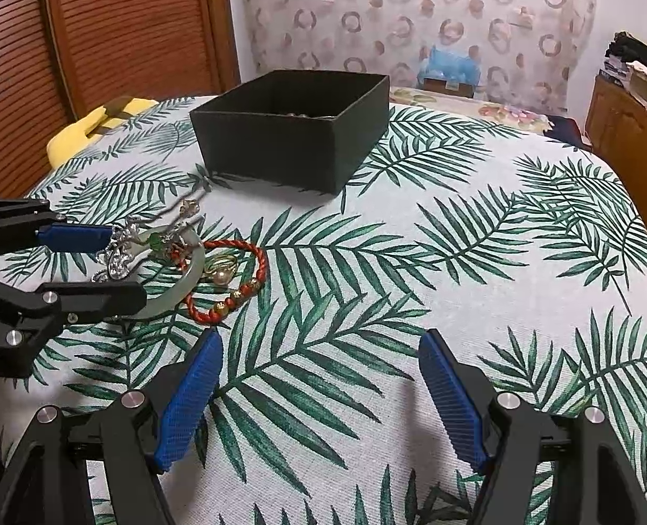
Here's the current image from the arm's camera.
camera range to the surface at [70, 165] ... 34 cm.
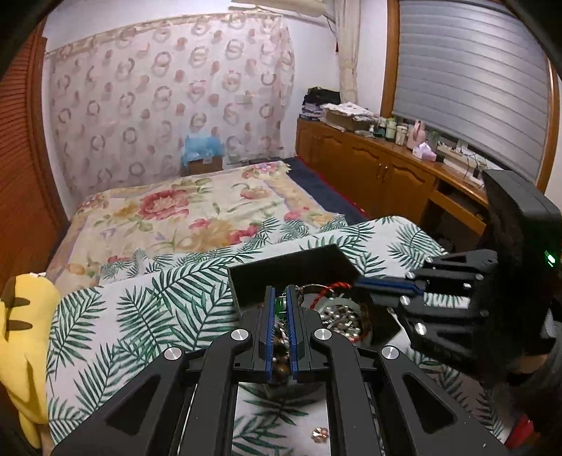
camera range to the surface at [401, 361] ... 6 cm.
